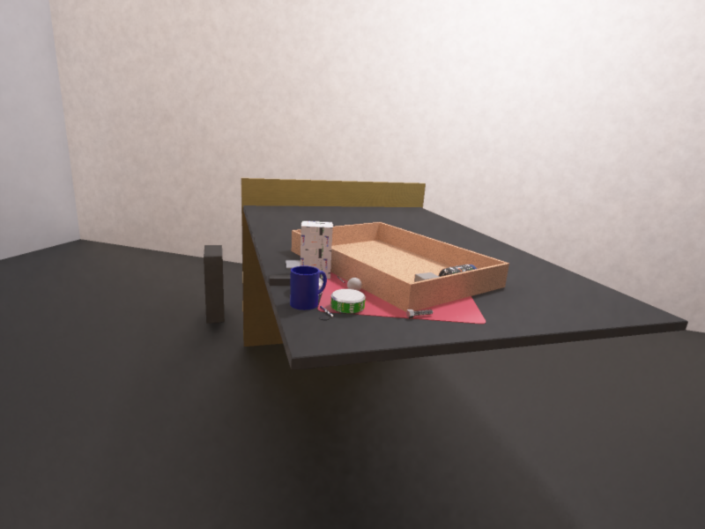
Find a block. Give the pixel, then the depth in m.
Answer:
(279, 279), 1.186 m

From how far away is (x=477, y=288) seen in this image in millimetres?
1210

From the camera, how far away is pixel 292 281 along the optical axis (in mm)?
1033

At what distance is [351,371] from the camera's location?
2362mm

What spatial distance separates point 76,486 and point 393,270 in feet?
4.468

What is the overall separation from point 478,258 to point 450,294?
0.264m

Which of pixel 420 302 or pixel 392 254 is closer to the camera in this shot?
pixel 420 302

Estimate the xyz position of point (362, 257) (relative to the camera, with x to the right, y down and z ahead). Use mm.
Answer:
(35, -23, 1483)

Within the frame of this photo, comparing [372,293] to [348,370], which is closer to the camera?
[372,293]

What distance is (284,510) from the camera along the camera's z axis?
1.484m

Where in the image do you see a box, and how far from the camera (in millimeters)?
(316, 246), 1232 millimeters

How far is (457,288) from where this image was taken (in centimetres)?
115.7

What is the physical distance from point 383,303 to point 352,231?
23.21 inches

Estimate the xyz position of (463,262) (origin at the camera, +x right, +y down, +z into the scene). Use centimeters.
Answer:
(36.1, -0.7, 140.3)

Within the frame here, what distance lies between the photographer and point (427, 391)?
87.80 inches

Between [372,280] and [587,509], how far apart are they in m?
1.241

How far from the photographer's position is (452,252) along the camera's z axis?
56.44 inches

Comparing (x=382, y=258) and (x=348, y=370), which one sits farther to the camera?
(x=348, y=370)

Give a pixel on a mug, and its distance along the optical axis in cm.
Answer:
[306,286], 102.2 cm

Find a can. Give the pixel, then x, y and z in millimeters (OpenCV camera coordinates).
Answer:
(347, 301), at (-12, 89, 1020)

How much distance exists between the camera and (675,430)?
204.4cm
